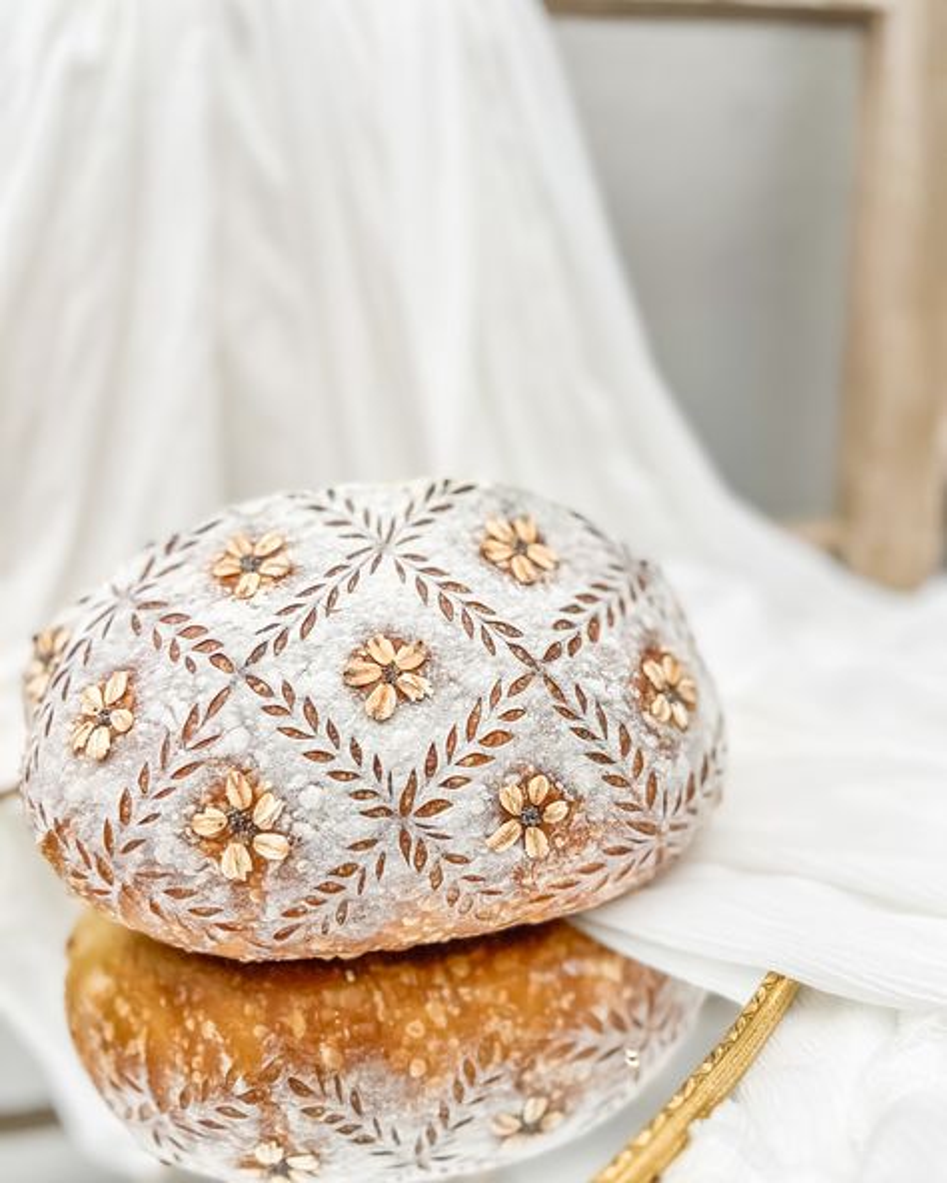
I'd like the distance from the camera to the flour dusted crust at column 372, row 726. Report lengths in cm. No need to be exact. About 74 cm
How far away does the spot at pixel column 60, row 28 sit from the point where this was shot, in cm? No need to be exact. About 108 cm
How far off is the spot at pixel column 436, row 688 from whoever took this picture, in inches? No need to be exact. About 29 in
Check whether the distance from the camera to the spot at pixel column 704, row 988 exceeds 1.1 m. No
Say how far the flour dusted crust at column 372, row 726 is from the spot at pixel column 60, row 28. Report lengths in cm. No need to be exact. About 49 cm
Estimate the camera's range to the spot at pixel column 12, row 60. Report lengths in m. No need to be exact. About 1.08 m
